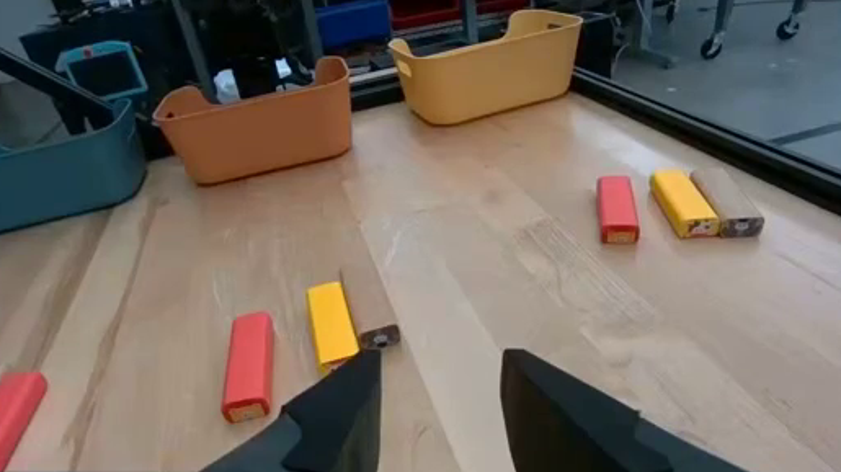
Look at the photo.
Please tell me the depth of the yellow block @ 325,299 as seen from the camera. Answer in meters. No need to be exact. 0.34 meters.
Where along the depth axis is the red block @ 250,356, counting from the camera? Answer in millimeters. 302 millimeters.
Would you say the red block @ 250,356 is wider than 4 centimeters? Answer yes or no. No.
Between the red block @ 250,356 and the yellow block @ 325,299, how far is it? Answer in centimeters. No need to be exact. 6 centimeters.
